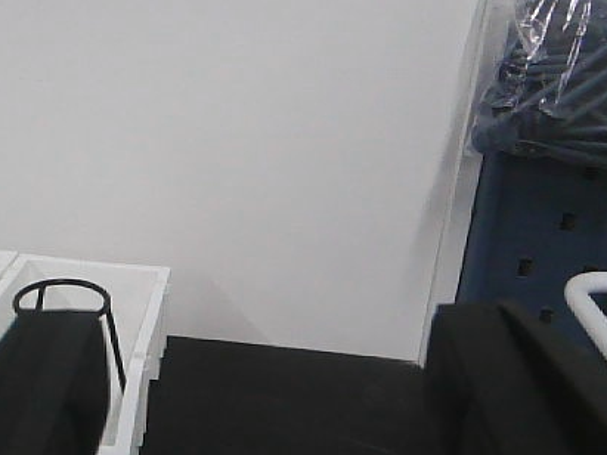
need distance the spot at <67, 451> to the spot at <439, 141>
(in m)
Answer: 0.725
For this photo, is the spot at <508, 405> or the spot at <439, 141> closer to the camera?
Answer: spot at <508, 405>
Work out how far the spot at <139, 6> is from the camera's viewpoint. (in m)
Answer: 0.726
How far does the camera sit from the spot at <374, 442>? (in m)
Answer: 0.729
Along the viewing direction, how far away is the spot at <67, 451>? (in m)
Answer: 0.094
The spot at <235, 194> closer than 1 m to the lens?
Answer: Yep
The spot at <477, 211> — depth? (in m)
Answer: 0.793
